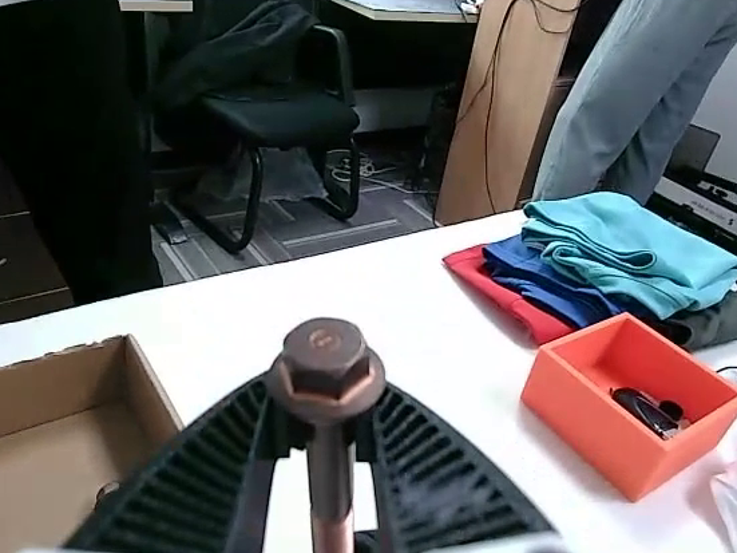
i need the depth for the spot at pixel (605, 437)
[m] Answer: 0.391 m
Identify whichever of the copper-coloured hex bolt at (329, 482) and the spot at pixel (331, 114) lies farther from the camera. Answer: the spot at pixel (331, 114)
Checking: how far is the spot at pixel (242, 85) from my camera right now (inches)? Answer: 80.7 in
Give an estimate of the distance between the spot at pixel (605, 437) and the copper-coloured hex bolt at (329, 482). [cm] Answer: 31.3 cm
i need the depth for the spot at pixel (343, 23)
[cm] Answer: 229.9 cm
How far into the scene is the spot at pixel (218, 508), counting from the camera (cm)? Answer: 8.9 cm
